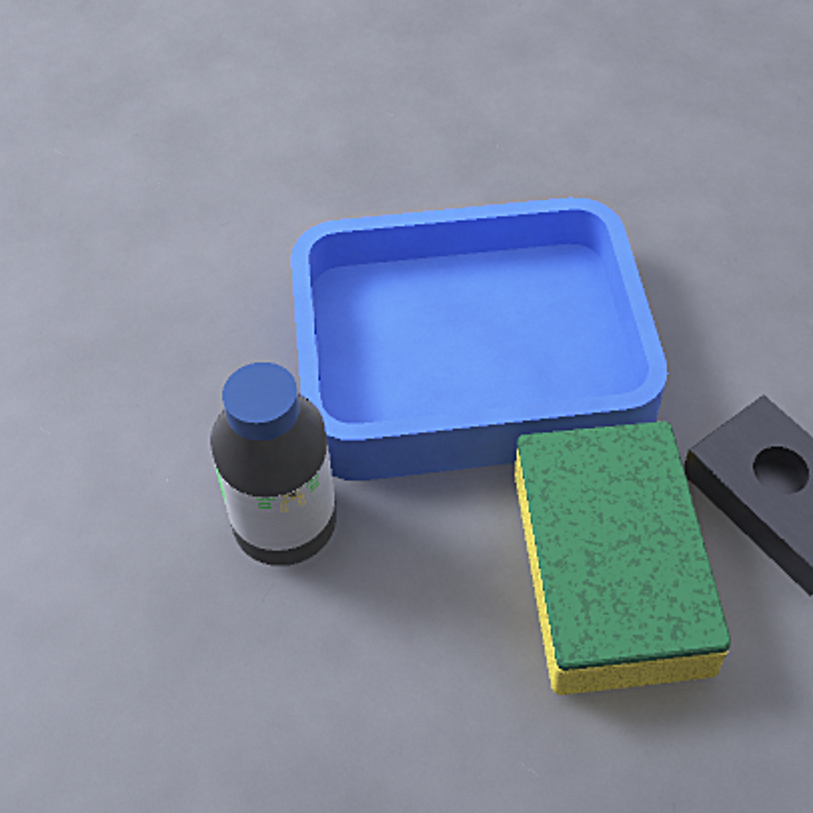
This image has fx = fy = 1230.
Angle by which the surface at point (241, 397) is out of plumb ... 90 deg
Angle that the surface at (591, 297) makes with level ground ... 0 deg
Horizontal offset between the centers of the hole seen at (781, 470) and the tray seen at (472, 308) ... 16.5 centimetres
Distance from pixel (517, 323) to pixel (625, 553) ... 15.2 centimetres
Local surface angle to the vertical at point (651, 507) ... 90 deg
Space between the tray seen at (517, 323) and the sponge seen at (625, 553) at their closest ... 0.5 centimetres
